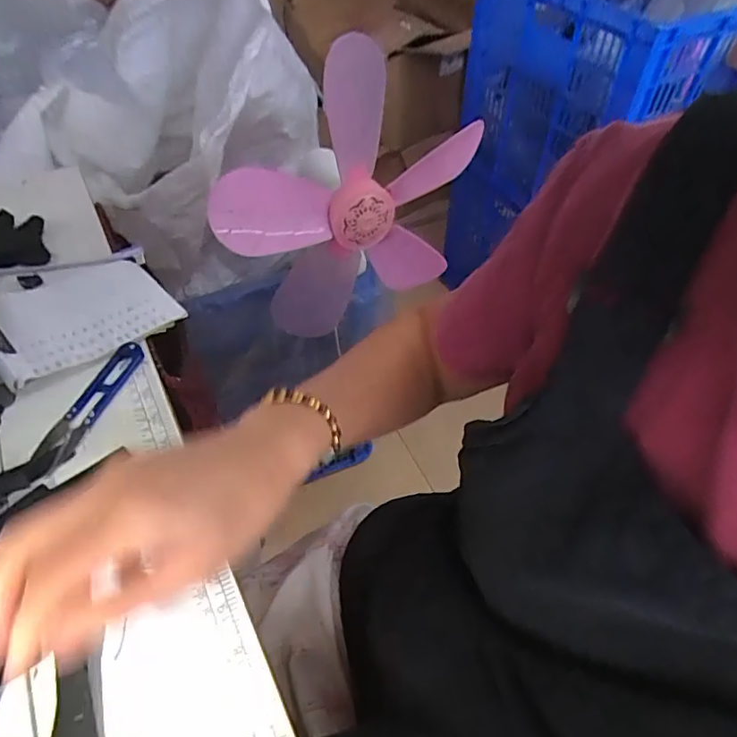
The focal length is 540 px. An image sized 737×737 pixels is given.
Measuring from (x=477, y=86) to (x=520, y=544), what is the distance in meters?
1.055

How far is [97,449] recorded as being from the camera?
14.94 inches

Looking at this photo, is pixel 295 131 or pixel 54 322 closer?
pixel 54 322

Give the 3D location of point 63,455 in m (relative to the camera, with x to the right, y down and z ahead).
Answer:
(-0.214, 0.061, 0.376)

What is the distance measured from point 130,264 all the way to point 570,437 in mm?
437

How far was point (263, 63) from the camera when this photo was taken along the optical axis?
49.5cm

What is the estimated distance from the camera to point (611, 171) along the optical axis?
22.5cm

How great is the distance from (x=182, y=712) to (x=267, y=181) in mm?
412

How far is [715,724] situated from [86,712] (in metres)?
0.285

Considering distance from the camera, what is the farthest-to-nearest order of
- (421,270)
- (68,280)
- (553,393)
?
(421,270) → (68,280) → (553,393)

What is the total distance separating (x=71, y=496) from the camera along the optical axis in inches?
8.51

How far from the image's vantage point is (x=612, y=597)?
205mm

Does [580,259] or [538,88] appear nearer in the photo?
[580,259]

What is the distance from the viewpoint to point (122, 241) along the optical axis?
611 mm

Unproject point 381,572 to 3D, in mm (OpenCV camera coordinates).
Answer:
(11, 170, 446)

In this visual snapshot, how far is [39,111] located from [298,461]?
77.4 cm

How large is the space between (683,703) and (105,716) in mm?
271

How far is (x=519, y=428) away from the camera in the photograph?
0.232 meters

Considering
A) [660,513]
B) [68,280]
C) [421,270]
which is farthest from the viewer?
[421,270]

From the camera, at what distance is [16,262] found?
0.505 meters

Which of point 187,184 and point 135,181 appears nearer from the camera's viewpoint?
point 187,184

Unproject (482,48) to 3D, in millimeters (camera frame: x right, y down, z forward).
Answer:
(214, -602, 1033)

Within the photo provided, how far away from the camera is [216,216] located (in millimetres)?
484
